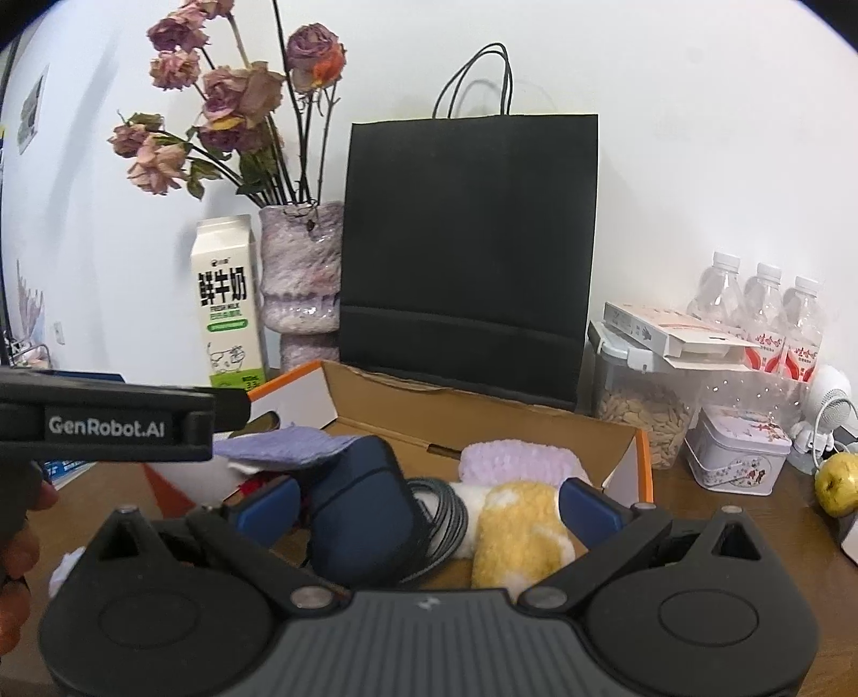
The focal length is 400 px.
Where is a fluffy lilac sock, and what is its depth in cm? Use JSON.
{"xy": [493, 463], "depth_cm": 29.6}
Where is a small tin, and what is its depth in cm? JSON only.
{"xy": [737, 449], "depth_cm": 29.5}
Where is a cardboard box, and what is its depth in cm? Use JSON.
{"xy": [427, 422], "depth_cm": 38.4}
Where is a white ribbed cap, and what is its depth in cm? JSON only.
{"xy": [722, 260], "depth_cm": 33.1}
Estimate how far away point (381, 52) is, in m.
0.38
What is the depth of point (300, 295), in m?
0.41
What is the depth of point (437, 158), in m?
0.33
